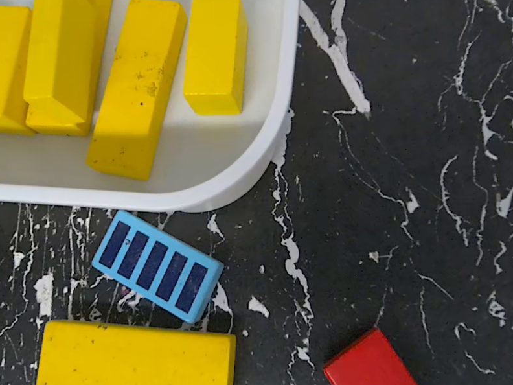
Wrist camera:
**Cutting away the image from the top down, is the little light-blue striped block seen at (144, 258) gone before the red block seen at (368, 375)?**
yes

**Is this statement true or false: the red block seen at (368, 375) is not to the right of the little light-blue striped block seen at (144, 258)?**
false

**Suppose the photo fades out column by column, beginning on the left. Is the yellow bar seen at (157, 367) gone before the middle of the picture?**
yes

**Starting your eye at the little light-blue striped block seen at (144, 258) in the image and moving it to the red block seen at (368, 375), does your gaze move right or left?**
right

